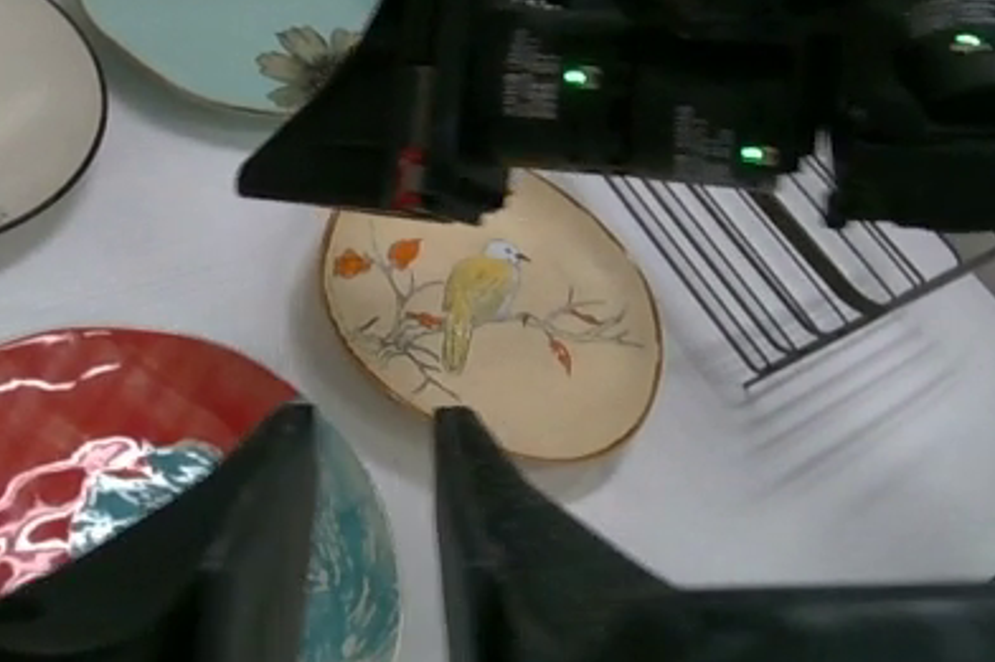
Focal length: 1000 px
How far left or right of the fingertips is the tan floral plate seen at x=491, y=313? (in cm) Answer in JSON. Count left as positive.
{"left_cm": -5.1}
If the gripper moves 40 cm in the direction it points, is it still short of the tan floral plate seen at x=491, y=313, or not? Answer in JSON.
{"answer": false}
